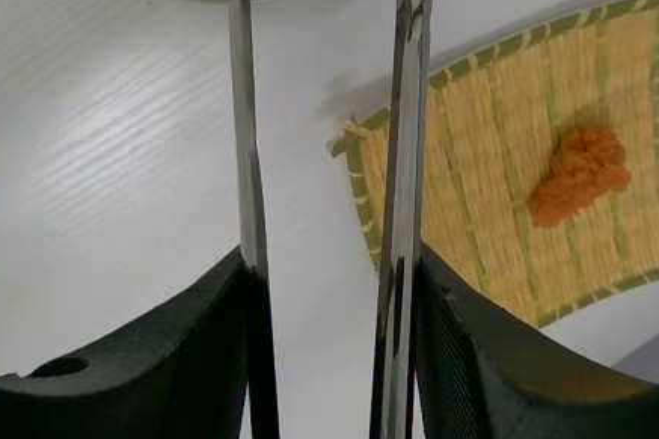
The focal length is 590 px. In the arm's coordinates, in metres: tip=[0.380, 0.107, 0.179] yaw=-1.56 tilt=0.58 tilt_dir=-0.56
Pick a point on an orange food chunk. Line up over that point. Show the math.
Orange food chunk: at (588, 165)
Spot straight below the gripper: (223, 91)
Offset right in the image ≈ 0.196 m
Offset up in the image ≈ -0.047 m
Image right, in the arm's axes = (cos(yaw), sin(yaw)) = (cos(-1.56), sin(-1.56)) = (0.011, -1.000)
Image up, in the arm's axes = (-sin(yaw), cos(yaw)) = (1.000, 0.011)
Move = offset right × image right + offset up × image up = 0.196 × (0.011, -1.000) + (-0.047) × (1.000, 0.011) = (-0.045, -0.197) m
Target = tip + move = (0.380, 0.107) + (-0.045, -0.197) = (0.335, -0.090) m
Length of the move = √((-0.045)² + (-0.197)²) = 0.202 m
Already lined up (within 0.02 m)? 0.202 ≥ 0.02, so no
